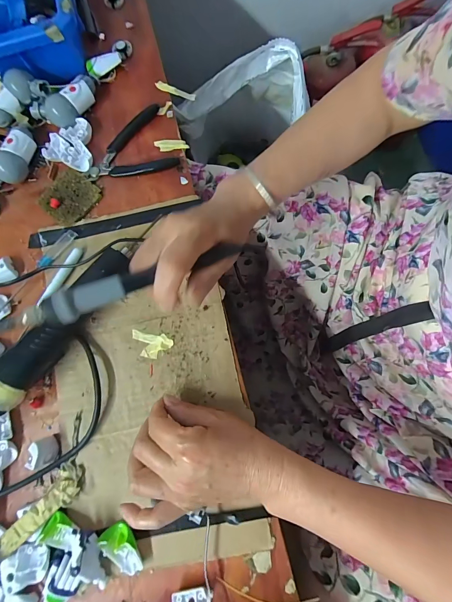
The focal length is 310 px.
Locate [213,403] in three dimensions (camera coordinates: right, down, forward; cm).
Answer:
(-1.3, 10.5, 31.5)

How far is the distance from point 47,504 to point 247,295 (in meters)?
0.387

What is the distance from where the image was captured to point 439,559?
220mm

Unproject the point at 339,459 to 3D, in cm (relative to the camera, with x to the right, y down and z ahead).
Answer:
(16.2, 22.6, 43.8)

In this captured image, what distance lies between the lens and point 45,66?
0.372 m

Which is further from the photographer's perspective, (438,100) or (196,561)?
(196,561)

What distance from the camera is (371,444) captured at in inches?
15.56

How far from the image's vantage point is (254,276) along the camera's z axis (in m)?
0.515

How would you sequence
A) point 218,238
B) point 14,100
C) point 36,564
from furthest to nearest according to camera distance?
point 14,100
point 36,564
point 218,238

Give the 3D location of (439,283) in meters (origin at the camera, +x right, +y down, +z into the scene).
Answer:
(0.187, -0.016, 0.269)

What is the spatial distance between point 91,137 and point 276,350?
47.2 cm

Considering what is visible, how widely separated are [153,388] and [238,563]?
18.0cm

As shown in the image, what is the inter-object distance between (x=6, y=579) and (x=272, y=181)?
44.7 centimetres

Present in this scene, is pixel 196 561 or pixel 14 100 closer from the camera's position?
pixel 196 561

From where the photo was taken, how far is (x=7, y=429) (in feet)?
1.047

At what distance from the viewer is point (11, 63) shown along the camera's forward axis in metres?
0.357

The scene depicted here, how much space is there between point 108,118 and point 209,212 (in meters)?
0.249

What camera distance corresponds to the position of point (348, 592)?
1.017 feet

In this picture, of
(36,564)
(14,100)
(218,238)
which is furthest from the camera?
(14,100)

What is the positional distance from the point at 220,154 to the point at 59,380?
73.2cm

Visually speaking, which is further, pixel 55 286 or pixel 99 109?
pixel 99 109

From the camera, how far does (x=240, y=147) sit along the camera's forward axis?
865 mm

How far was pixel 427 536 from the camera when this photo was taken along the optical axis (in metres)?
0.230
